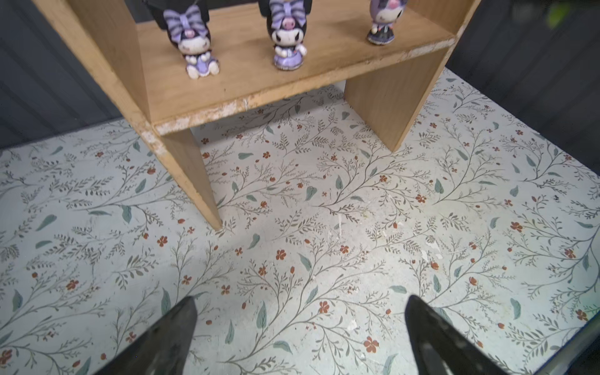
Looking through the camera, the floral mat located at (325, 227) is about 366 millimetres away.
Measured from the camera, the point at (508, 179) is 424 millimetres away.
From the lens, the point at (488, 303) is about 309 millimetres away.
